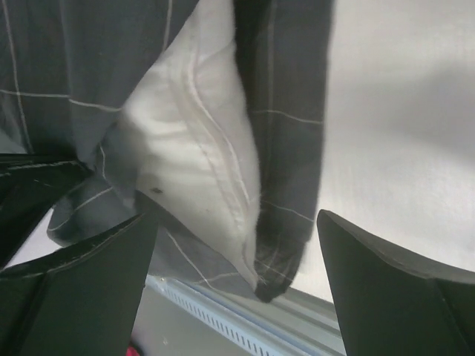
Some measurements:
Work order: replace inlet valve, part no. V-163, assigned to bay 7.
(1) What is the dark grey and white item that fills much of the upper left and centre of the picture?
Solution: It is a piece of fabric, dark grey with thin pale lines and a white section.
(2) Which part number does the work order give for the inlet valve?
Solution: The work order gives the part number as V-163.
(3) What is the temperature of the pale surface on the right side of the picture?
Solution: The photo can't show how warm or cold that surface is, so I can't tell.
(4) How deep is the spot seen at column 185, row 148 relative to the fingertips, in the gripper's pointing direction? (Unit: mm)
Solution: That'd be 40 mm.
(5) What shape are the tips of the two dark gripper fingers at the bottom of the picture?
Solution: Blunt with rounded corners
